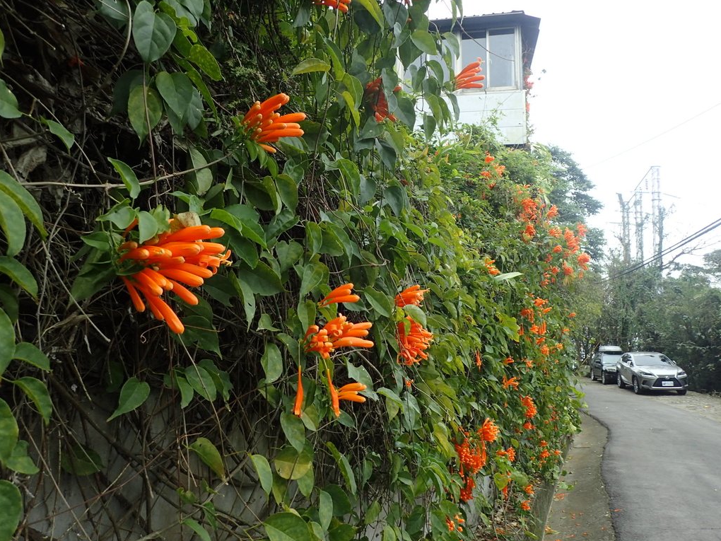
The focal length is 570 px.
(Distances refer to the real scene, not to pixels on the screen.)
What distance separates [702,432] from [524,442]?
7.56 m

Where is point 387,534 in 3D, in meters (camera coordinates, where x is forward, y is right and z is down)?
(1.72, 0.08, 0.80)

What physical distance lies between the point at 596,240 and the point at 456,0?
107ft

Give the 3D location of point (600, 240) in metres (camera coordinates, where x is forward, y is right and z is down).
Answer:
(32.06, 13.52, -1.67)

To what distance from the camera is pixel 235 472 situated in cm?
137

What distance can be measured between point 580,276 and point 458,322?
5.23 meters

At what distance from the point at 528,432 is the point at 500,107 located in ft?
25.2

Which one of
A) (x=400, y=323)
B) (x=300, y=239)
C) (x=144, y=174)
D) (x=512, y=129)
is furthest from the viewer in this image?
(x=512, y=129)

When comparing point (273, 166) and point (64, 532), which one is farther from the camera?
point (273, 166)

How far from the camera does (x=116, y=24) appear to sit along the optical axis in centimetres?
99

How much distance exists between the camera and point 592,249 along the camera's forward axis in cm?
3147

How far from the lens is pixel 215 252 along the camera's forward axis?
86cm

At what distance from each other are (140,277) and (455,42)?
4.74 feet

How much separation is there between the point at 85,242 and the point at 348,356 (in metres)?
1.11

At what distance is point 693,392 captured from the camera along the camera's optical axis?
1997 centimetres

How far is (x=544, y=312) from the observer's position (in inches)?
214

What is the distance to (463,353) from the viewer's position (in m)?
2.72

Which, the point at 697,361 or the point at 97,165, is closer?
the point at 97,165

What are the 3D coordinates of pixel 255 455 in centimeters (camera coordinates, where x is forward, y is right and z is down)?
(123, -23, 40)

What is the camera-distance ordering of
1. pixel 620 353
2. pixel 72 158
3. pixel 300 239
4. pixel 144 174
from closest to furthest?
pixel 72 158, pixel 144 174, pixel 300 239, pixel 620 353

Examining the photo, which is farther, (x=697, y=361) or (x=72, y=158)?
(x=697, y=361)

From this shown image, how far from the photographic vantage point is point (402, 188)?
1.91 m

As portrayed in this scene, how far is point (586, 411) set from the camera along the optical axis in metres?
13.0
